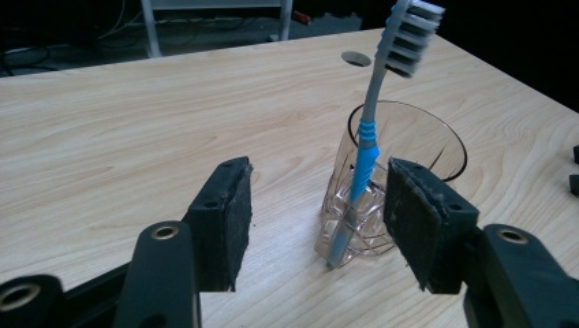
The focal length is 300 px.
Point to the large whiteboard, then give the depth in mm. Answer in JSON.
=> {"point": null, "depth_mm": null}
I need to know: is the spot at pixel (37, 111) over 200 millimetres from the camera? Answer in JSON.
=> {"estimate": true}
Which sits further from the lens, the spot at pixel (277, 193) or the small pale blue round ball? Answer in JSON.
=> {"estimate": null}
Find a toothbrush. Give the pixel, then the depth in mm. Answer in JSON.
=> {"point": [366, 146], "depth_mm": 150}
